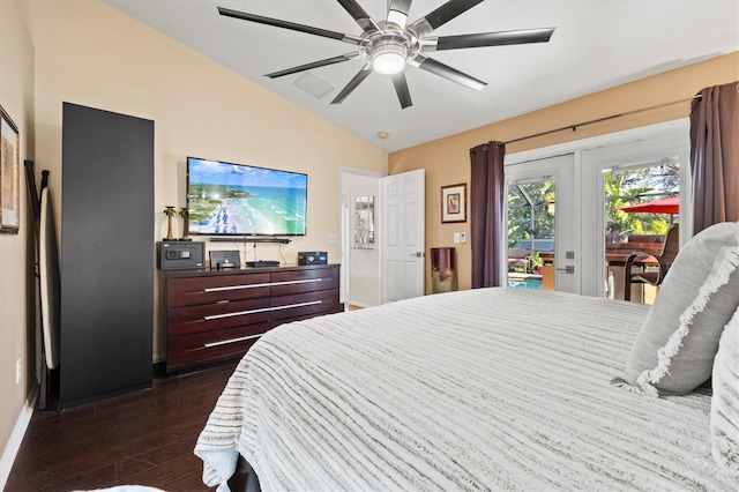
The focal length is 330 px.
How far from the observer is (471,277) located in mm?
3770

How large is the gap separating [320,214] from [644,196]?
325 centimetres

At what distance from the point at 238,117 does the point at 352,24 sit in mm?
1609

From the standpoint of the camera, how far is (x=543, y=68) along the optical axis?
271 cm

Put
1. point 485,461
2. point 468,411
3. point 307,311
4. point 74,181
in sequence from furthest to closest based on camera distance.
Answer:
point 307,311
point 74,181
point 468,411
point 485,461

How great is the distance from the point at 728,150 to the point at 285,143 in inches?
150

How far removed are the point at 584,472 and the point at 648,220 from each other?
3.00 m

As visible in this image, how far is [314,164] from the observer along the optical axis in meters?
4.16

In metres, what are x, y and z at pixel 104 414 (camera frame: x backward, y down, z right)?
(-2.20, 1.11, -1.75)

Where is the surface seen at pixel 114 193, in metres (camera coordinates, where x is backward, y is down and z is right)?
(-2.40, -0.38, -1.84)

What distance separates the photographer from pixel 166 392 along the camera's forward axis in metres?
2.53

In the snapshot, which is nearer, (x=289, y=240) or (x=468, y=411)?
(x=468, y=411)

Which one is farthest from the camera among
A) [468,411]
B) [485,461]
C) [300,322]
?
[300,322]

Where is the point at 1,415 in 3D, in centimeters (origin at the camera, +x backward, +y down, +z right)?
(-162, 82, -179)

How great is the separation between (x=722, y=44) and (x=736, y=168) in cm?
85

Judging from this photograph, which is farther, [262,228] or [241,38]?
[262,228]

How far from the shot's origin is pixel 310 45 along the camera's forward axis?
9.40 feet

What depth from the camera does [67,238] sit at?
2.22m

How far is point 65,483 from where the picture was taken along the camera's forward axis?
5.18 ft

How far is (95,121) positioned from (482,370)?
289 centimetres

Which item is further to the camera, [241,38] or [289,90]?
[289,90]

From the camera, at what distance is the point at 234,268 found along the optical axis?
317 cm

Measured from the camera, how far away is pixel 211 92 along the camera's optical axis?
11.0 feet
